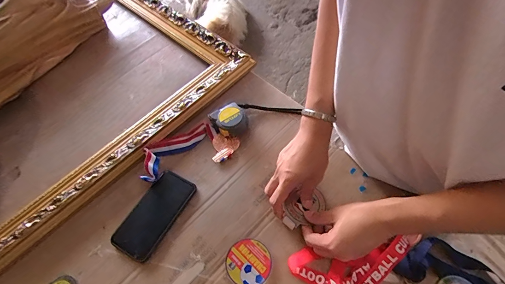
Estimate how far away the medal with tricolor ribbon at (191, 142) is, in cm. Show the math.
Edges: (139, 176), (238, 146)
Real span parallel to the image plane ≈ 19.6 cm
Span in the image = √((238 - 139)² + (176 - 146)²) = 103 px
Focal length ≈ 290 px
Distance = focal length × real span / span in the image = 290 × 19.6 / 103 = 55.2 cm
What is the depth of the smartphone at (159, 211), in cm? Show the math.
Edges: (180, 176), (125, 254)
Real span parallel to the image plane ≈ 16.4 cm
Span in the image = √((180 - 125)² + (254 - 176)²) = 95 px
Distance = focal length × real span / span in the image = 290 × 16.4 / 95 = 50.1 cm
